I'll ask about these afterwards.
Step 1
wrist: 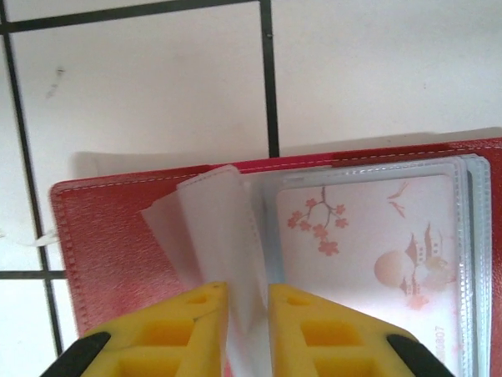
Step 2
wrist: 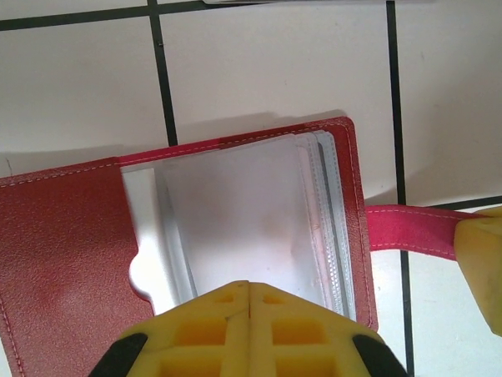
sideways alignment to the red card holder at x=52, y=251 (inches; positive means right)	-3.1
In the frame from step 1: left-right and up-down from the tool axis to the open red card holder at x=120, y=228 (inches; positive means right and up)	(-1.7, +0.2)
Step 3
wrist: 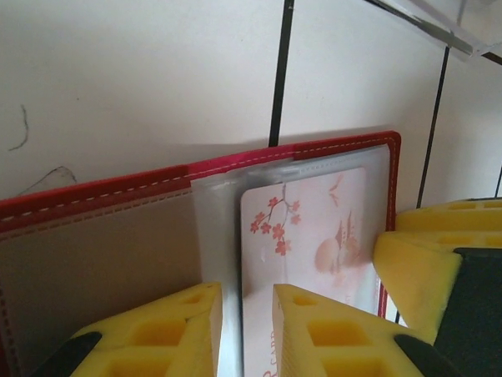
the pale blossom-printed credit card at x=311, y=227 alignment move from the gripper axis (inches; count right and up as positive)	(+0.9, +0.2)
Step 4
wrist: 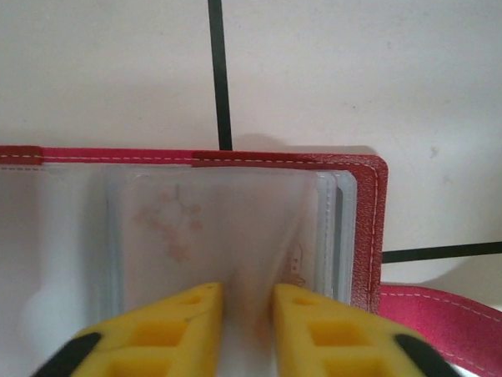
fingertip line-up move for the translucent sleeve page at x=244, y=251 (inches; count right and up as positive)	(+0.0, +0.5)
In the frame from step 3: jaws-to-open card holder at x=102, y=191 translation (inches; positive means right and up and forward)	(-1.4, +1.4, +0.0)
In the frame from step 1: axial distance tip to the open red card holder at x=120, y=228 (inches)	1.0
